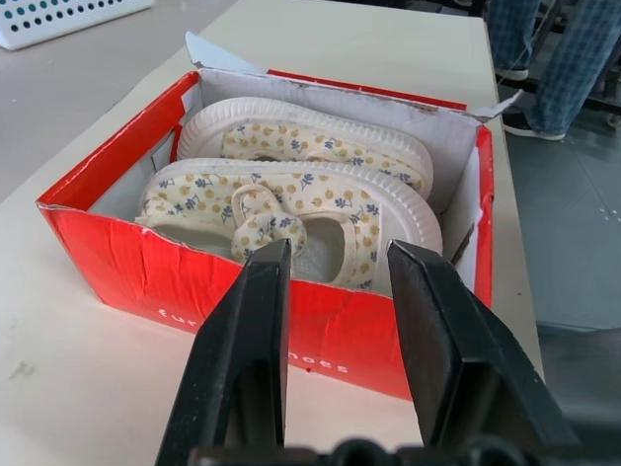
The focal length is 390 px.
| the surface at 169,182 distance from the surface at 447,416 | 18cm. |
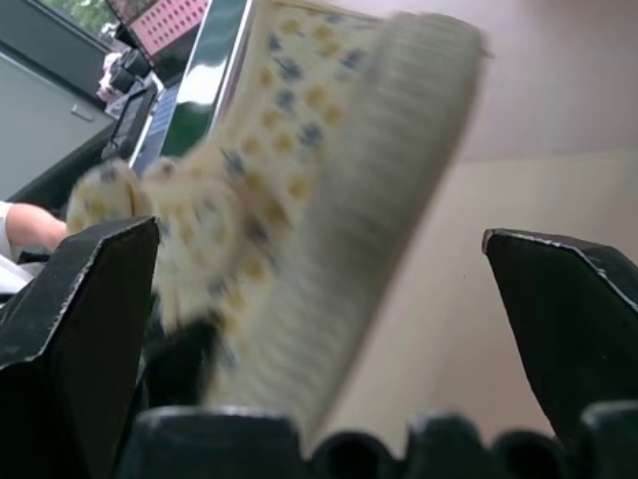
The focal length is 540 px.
| the surface at 136,14 distance from the surface at 367,184 | 92cm. |
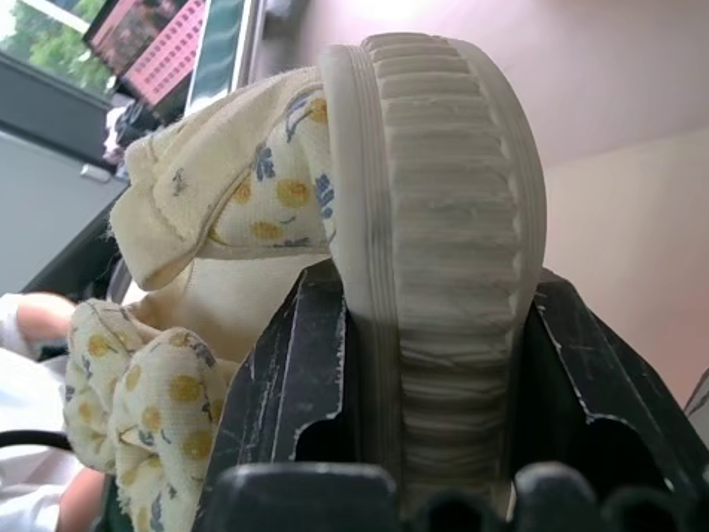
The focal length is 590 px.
| the surface at 243,390 distance from the surface at 192,452 | 3cm. |
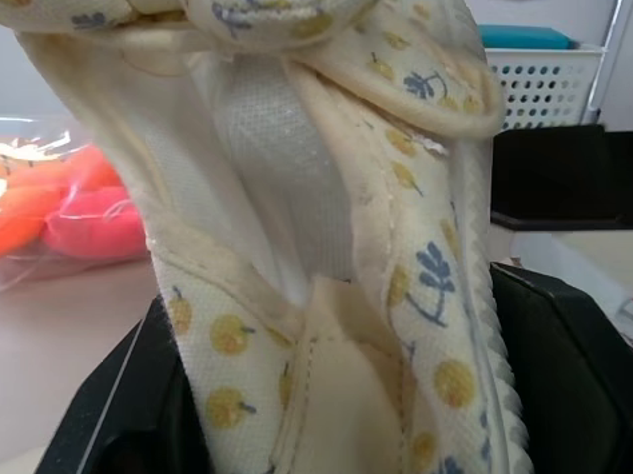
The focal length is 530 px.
| the surface at 319,202 distance from the surface at 198,241 | 2cm. |
